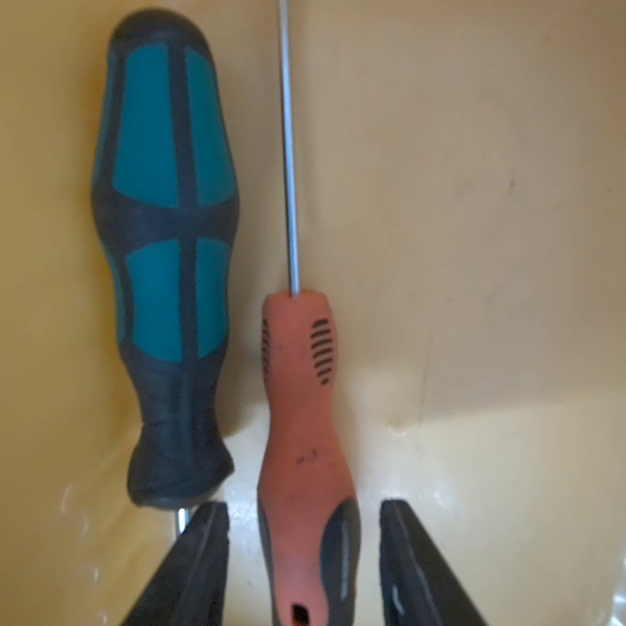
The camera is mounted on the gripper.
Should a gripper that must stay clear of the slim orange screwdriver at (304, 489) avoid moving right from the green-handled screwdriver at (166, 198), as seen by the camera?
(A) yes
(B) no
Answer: A
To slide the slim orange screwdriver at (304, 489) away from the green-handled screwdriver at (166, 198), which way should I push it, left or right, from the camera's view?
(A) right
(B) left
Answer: A
